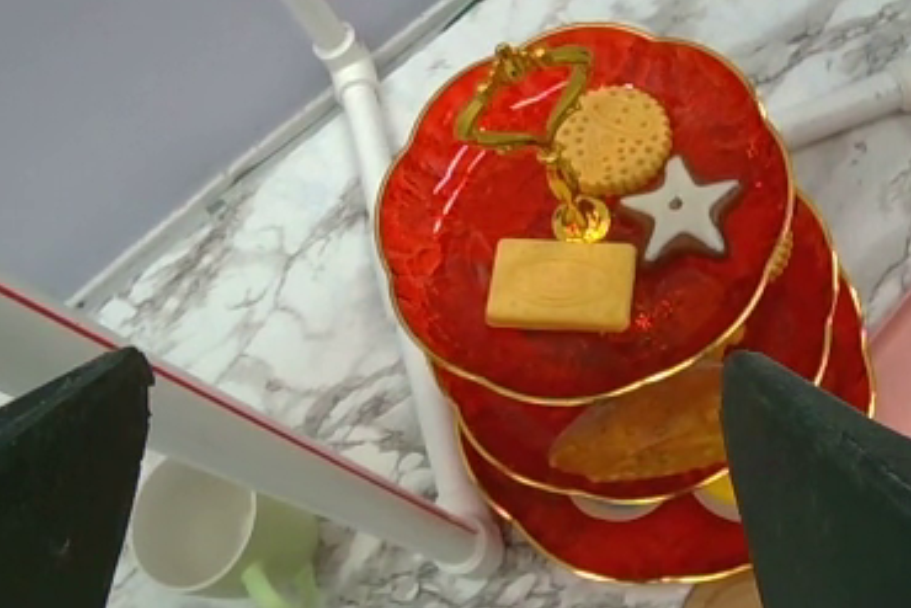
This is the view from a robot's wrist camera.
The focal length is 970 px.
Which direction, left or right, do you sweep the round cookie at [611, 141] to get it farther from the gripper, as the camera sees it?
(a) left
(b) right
b
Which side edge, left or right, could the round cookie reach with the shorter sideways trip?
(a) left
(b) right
b
